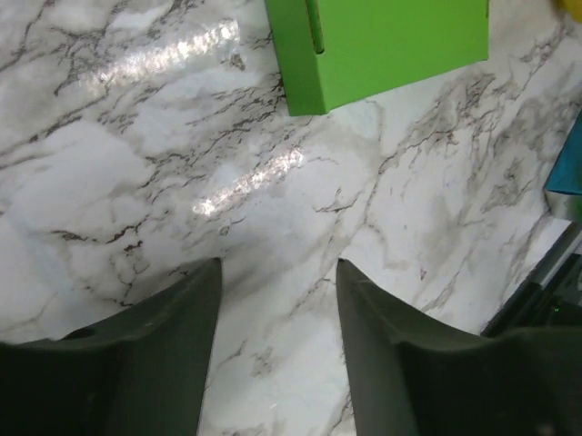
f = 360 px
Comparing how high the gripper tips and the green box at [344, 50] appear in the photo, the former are lower.
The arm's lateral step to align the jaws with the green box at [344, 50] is 2.7 centimeters to the right.
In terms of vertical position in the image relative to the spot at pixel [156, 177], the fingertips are further down.
